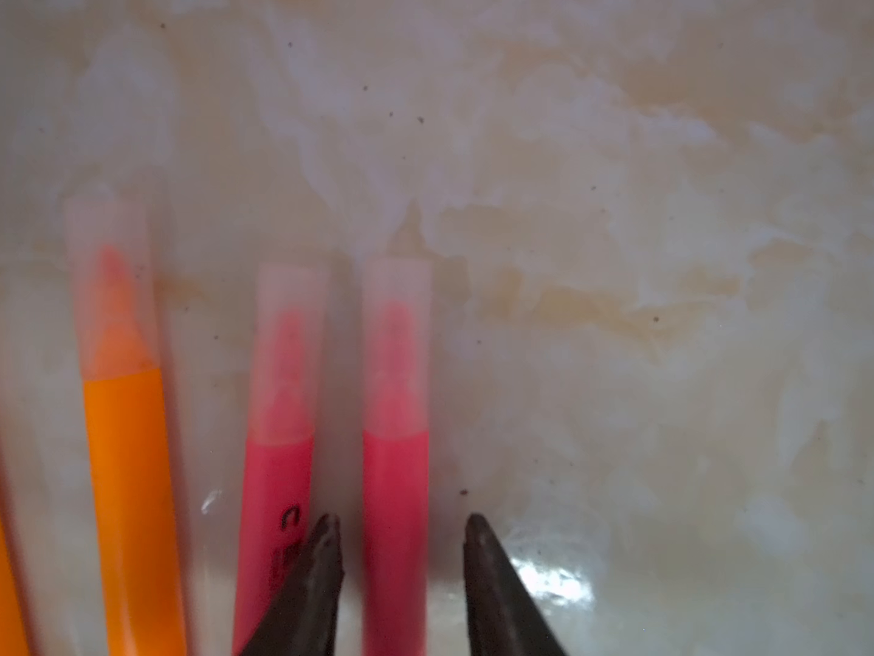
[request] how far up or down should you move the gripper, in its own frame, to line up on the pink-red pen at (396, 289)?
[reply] Up: 4.7 cm.
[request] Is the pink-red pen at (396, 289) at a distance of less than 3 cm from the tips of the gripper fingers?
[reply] No.
